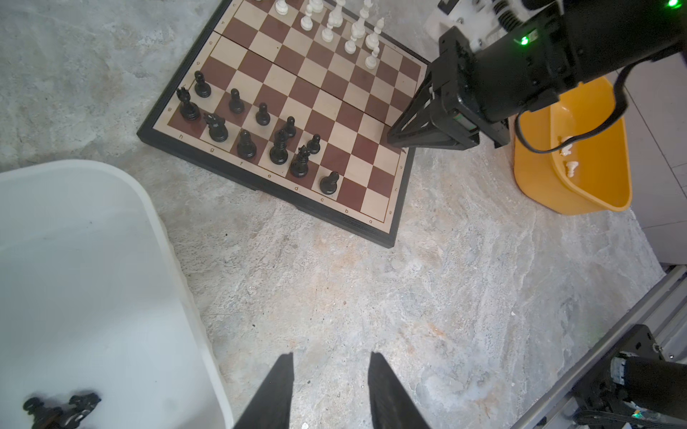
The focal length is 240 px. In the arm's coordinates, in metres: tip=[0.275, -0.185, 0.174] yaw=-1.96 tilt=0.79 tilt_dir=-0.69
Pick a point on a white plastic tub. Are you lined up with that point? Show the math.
White plastic tub: pixel (101, 326)
Going straight down, the gripper lands at: (282, 327)
Offset right in the image ≈ -0.153 m
Offset up in the image ≈ 0.005 m
Image right, in the arm's axes = (cos(yaw), sin(yaw)) = (cos(-1.96), sin(-1.96)) = (-0.379, -0.925)
Image up, in the arm's axes = (-sin(yaw), cos(yaw)) = (0.925, -0.379)
Move = offset right × image right + offset up × image up = -0.153 × (-0.379, -0.925) + 0.005 × (0.925, -0.379) = (0.063, 0.140) m
Goal = tip + move = (0.275, -0.185) + (0.063, 0.140) = (0.338, -0.045) m
Length of the move = √(0.063² + 0.140²) = 0.154 m
Lined up (within 0.02 m)? 0.154 ≥ 0.02, so no
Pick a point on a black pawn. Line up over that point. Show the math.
Black pawn: pixel (204, 90)
Going straight down, the gripper lands at: (282, 327)
Offset right in the image ≈ -0.097 m
Offset up in the image ≈ 0.226 m
Image right, in the arm's axes = (cos(yaw), sin(yaw)) = (cos(-1.96), sin(-1.96)) = (-0.379, -0.925)
Image up, in the arm's axes = (-sin(yaw), cos(yaw)) = (0.925, -0.379)
Move = offset right × image right + offset up × image up = -0.097 × (-0.379, -0.925) + 0.226 × (0.925, -0.379) = (0.246, 0.004) m
Goal = tip + move = (0.275, -0.185) + (0.246, 0.004) = (0.521, -0.181) m
Length of the move = √(0.246² + 0.004²) = 0.246 m
Lined up before moving (within 0.02 m)? 0.246 ≥ 0.02, so no
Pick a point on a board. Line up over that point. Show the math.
Board: pixel (254, 52)
Going straight down, the gripper lands at: (282, 327)
Offset right in the image ≈ -0.051 m
Offset up in the image ≈ 0.294 m
Image right, in the arm's axes = (cos(yaw), sin(yaw)) = (cos(-1.96), sin(-1.96)) = (-0.379, -0.925)
Image up, in the arm's axes = (-sin(yaw), cos(yaw)) = (0.925, -0.379)
Move = offset right × image right + offset up × image up = -0.051 × (-0.379, -0.925) + 0.294 × (0.925, -0.379) = (0.291, -0.064) m
Goal = tip + move = (0.275, -0.185) + (0.291, -0.064) = (0.566, -0.249) m
Length of the move = √(0.291² + (-0.064)²) = 0.298 m
Lined up before moving (within 0.02 m)? 0.298 ≥ 0.02, so no
